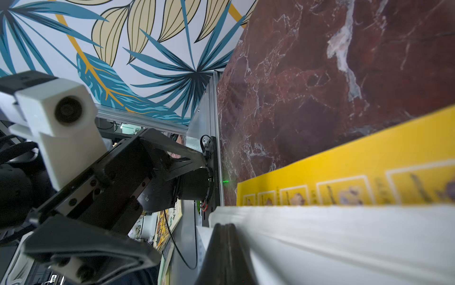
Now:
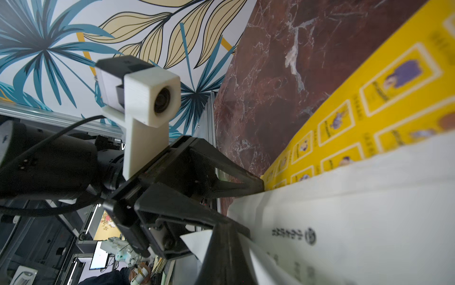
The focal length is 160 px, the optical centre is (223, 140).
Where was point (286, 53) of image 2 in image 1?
[329, 36]
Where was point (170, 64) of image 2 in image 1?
[165, 36]
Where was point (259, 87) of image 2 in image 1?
[282, 78]
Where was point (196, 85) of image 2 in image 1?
[196, 63]
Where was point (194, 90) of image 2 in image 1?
[194, 68]
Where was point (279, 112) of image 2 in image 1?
[313, 121]
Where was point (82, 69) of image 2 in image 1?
[57, 37]
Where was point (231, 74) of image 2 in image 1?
[240, 53]
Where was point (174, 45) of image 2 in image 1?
[171, 11]
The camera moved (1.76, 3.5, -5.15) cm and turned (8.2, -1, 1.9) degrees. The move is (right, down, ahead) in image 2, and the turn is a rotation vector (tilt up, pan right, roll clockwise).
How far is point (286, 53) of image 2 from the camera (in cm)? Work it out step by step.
In image 1: (329, 36)
Lens distortion: small, but non-square pixels can throw off triangulation
Estimated depth: about 21.4 cm
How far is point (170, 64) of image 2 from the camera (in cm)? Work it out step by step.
In image 1: (165, 36)
Lens distortion: small, but non-square pixels can throw off triangulation
Estimated depth: about 48.1 cm
